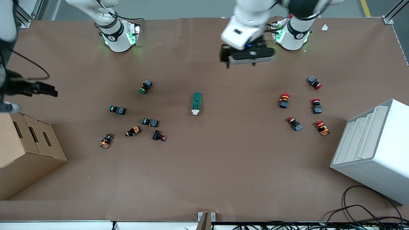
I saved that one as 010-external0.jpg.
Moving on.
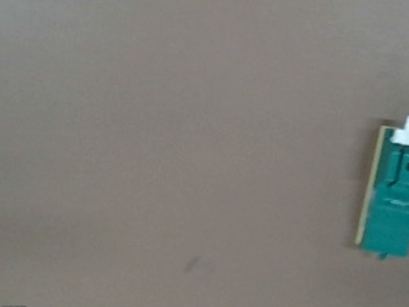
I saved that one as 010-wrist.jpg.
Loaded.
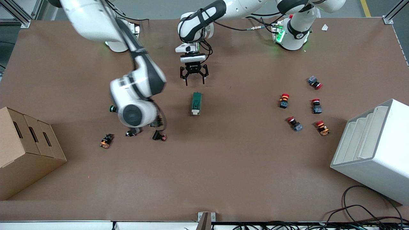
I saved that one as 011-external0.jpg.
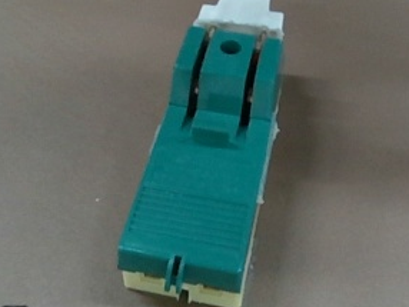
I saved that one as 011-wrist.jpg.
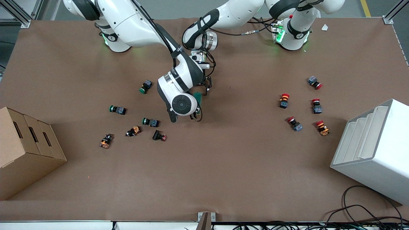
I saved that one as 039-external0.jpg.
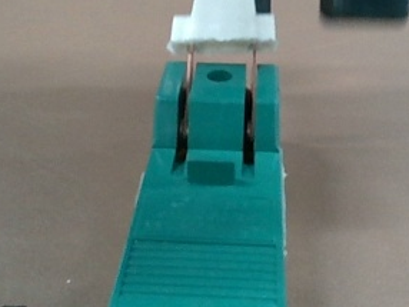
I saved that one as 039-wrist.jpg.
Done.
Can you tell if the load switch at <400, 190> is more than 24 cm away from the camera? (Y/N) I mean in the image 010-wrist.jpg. Y.
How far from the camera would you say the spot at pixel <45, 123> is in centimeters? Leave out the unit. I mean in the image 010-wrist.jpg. 55.7
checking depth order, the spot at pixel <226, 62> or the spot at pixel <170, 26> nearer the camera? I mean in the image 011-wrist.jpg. spot at pixel <226, 62>
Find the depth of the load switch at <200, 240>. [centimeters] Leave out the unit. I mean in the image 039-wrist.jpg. 14.7
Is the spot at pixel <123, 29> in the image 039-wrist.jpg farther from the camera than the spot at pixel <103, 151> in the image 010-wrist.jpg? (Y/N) N.
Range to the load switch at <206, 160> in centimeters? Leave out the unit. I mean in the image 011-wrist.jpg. 20.6
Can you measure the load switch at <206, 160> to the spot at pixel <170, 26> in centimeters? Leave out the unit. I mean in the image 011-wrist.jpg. 12.6
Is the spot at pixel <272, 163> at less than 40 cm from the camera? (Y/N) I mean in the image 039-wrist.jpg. Y.
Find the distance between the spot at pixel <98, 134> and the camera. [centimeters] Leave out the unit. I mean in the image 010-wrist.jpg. 55.6
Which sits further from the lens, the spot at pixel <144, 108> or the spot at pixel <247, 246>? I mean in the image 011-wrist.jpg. spot at pixel <144, 108>
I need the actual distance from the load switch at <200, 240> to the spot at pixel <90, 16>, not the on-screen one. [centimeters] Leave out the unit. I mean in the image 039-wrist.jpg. 24.8
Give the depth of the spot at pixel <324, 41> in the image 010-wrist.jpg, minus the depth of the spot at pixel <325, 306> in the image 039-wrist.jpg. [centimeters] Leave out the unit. 36.3
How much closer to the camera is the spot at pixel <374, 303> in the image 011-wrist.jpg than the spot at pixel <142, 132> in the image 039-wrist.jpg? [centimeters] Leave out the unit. 4.2
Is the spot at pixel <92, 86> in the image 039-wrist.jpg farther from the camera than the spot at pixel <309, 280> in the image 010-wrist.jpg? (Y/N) N.
